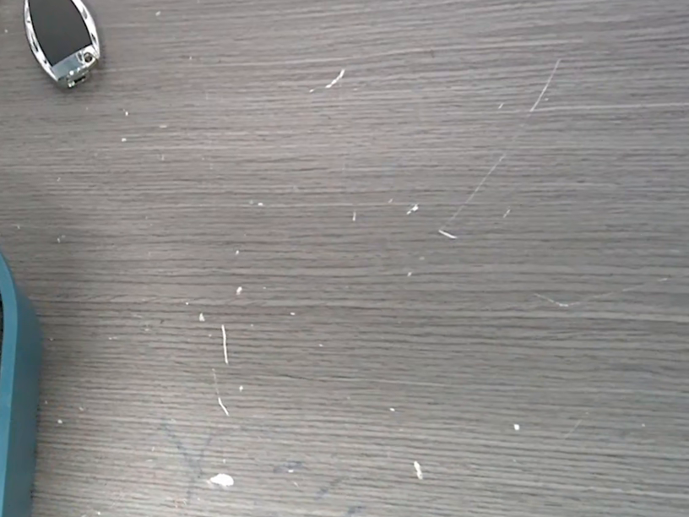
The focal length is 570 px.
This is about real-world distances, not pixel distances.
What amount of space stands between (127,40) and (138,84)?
2.7 cm

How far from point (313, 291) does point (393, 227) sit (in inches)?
1.79

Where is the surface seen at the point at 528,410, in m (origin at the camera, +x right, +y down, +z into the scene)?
(0.070, 0.059, 0.271)

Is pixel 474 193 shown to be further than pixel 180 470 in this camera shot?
Yes

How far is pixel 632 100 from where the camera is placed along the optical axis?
0.313m

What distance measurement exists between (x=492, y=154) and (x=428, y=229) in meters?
0.044

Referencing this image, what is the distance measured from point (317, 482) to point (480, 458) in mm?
66

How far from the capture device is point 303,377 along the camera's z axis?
10.31 inches

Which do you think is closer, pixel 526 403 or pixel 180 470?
pixel 180 470

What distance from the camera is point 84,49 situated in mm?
276

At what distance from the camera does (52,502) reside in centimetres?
23.1

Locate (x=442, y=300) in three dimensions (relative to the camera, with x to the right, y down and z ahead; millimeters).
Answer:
(39, 18, 279)

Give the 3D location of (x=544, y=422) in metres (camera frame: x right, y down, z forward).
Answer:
(0.075, 0.063, 0.271)

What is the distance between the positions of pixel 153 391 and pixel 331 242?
0.106m

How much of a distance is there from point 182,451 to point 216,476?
1.8 cm

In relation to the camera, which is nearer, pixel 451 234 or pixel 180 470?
pixel 180 470

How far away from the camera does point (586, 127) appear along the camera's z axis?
308 millimetres

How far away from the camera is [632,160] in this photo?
30.6 cm

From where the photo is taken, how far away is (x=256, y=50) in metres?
0.301

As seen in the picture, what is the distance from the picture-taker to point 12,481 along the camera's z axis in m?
0.188

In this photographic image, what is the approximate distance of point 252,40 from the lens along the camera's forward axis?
30.3cm
